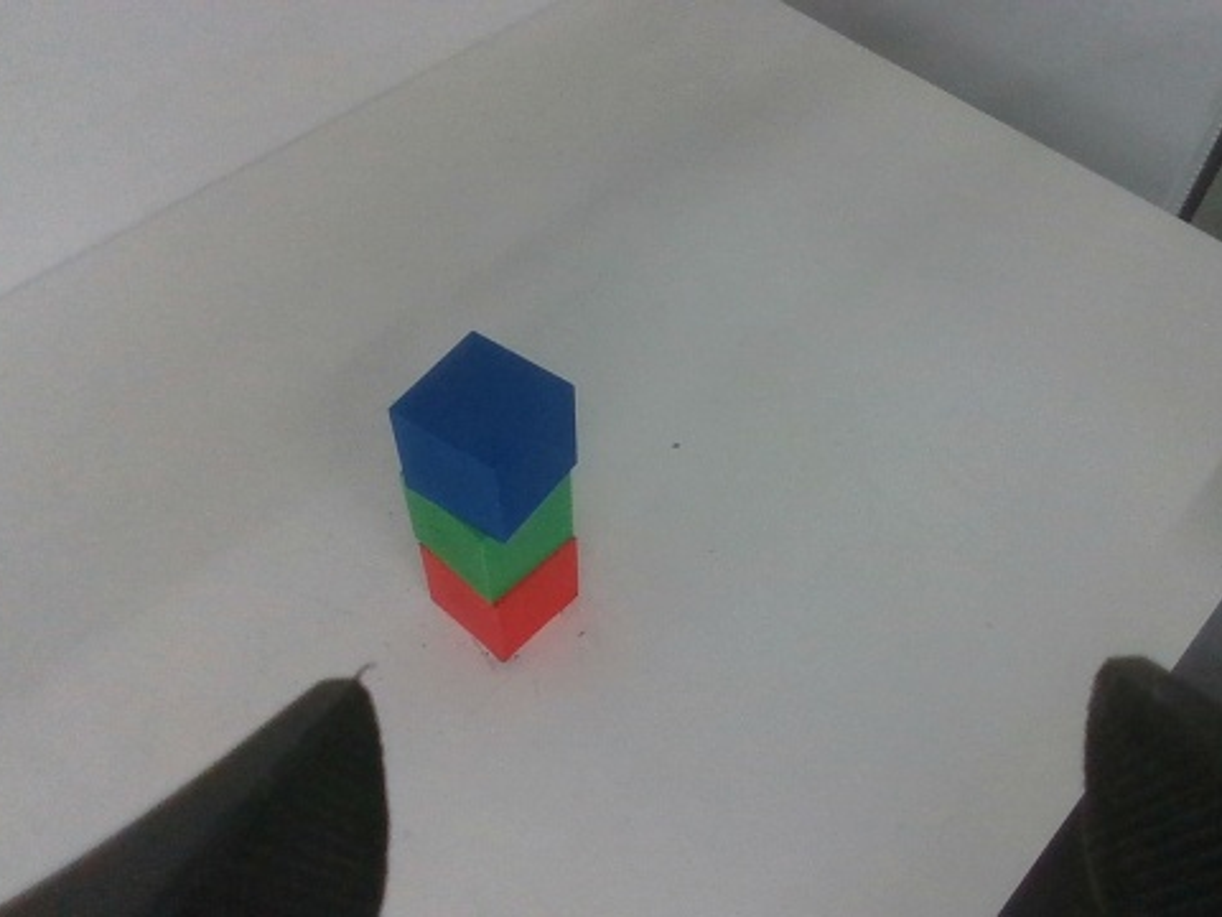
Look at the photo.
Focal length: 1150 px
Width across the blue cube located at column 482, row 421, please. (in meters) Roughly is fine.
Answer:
0.06 m
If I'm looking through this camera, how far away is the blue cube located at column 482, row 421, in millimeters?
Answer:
429 mm
